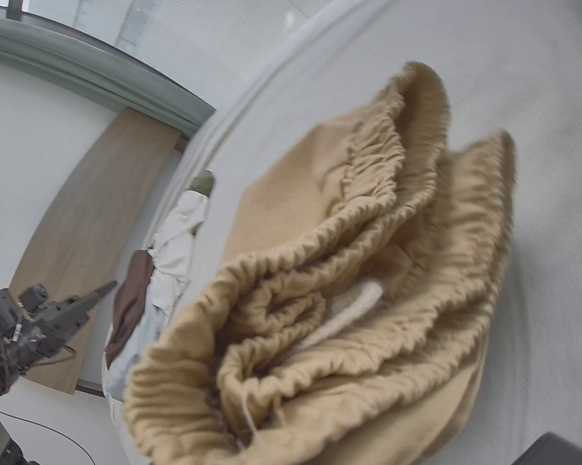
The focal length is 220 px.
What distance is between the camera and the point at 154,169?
1047 mm

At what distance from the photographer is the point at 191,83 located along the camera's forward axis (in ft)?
3.587

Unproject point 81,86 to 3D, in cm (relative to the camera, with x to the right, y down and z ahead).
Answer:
(-114.8, -93.6, 82.5)

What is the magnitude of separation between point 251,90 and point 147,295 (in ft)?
2.237

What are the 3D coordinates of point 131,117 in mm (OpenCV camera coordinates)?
(-893, -722, 1037)

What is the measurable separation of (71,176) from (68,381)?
90.7cm

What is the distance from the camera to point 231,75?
1.060 metres

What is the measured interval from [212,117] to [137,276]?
94.5 centimetres

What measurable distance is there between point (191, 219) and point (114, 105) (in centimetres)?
128.3

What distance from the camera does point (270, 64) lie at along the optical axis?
2.283ft

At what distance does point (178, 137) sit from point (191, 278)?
1.250 metres

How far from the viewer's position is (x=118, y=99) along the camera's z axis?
3.162 feet

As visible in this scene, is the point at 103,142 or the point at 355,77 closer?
the point at 355,77

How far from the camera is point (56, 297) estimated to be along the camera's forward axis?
52.4 cm

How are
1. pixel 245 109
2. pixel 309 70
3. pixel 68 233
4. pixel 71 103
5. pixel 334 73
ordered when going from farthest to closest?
pixel 71 103, pixel 68 233, pixel 245 109, pixel 309 70, pixel 334 73

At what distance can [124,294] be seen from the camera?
1.463 feet

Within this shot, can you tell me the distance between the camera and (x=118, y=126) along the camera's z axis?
3.156 feet

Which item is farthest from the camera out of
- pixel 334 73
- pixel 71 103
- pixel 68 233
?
pixel 71 103

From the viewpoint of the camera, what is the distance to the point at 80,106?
0.853 meters

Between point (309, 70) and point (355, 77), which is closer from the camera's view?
point (355, 77)

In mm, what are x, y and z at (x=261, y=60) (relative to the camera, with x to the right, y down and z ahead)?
(-110, -881, 995)

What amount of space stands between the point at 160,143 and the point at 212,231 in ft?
3.683

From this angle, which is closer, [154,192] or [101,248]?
[101,248]
